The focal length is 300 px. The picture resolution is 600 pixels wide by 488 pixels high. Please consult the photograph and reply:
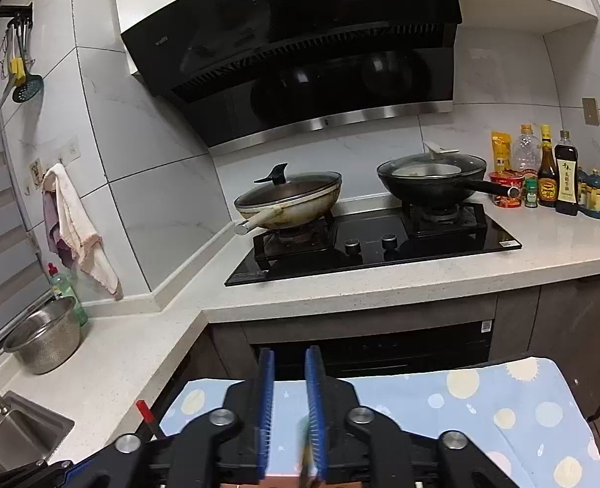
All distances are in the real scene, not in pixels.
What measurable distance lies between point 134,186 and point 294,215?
0.429m

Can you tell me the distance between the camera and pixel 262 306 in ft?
2.106

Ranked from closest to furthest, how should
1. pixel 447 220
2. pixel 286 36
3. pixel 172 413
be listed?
pixel 172 413, pixel 286 36, pixel 447 220

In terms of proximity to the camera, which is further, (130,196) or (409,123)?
(409,123)

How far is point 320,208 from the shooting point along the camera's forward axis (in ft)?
2.633

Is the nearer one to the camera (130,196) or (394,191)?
(130,196)

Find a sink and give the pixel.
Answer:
(11, 430)

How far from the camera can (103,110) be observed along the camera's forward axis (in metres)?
0.598

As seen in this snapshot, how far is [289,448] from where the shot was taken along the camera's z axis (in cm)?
34.5

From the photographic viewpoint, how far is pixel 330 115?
0.955 meters

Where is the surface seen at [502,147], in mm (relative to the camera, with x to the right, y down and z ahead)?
(725, -370, 887)

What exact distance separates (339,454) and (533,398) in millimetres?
434

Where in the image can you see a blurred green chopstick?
(302,474)

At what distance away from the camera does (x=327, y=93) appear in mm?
890

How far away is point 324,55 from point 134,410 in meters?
0.976

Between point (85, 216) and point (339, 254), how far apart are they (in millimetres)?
662

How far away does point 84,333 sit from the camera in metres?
0.700

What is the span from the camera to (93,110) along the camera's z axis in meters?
0.566

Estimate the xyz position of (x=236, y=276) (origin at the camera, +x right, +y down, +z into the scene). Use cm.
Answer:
(-16.7, 8.5, 78.8)
